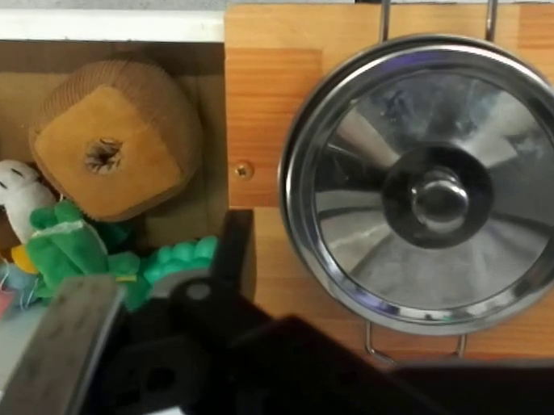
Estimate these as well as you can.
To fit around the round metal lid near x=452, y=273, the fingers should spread 10.3 centimeters.
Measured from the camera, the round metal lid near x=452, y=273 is 21.1 centimeters away.
